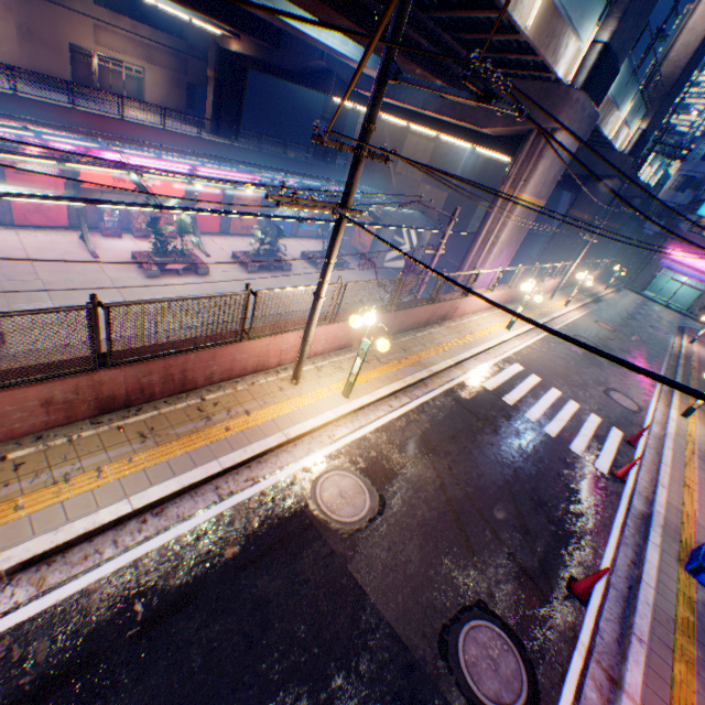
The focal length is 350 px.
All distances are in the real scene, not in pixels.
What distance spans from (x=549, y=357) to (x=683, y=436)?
16.9 feet

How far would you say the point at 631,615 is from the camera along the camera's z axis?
6293mm

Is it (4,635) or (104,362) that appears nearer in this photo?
(4,635)

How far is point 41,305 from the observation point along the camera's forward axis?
1677 cm

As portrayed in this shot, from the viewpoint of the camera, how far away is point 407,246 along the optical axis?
105 ft

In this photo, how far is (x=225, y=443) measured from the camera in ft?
21.3

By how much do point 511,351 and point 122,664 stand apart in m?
14.6

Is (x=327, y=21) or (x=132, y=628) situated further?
(x=327, y=21)

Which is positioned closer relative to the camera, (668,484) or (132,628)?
(132,628)

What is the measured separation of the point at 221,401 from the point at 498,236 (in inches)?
644

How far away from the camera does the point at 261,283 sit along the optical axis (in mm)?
25781

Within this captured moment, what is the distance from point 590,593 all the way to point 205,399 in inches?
325

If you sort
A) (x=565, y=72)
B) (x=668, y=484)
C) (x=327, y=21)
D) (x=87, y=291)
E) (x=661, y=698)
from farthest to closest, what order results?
(x=87, y=291) > (x=565, y=72) > (x=327, y=21) > (x=668, y=484) > (x=661, y=698)

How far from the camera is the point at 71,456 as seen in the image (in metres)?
5.44

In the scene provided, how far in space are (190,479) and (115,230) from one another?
25290mm

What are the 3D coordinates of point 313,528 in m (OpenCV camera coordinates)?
(-0.66, 2.96, 5.93)

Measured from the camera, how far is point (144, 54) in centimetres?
3638

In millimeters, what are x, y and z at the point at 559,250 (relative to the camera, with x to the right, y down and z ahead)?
(16608, -8193, 28344)

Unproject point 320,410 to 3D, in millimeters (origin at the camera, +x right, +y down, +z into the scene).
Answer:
(-736, 1311, 7988)

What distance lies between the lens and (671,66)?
72.8ft

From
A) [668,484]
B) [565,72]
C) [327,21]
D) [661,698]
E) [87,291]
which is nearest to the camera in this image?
[661,698]

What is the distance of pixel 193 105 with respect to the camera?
47.8 meters

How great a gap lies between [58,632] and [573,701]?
682 cm
